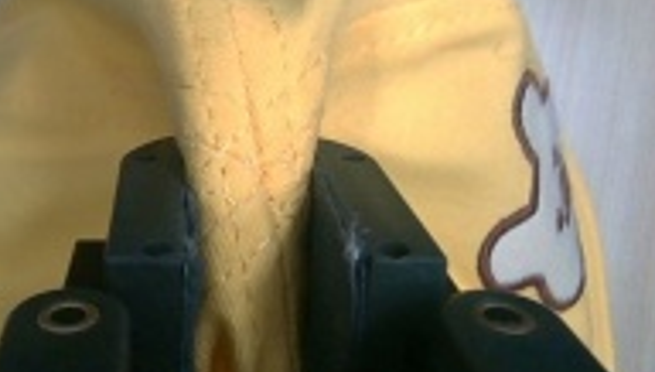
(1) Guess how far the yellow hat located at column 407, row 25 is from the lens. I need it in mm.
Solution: about 143mm
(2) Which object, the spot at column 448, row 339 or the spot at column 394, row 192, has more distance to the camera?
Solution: the spot at column 394, row 192
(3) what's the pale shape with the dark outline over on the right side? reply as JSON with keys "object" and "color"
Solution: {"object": "bone-shaped patch", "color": "white with brown outline"}
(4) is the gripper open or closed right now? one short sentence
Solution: It's partly closed, with a fold of fabric between the jaws.
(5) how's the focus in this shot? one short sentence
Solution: It's a bit soft and low-res, so fine detail is blurry.
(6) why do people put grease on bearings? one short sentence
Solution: Grease cuts friction and wear and helps keep out dirt and moisture.
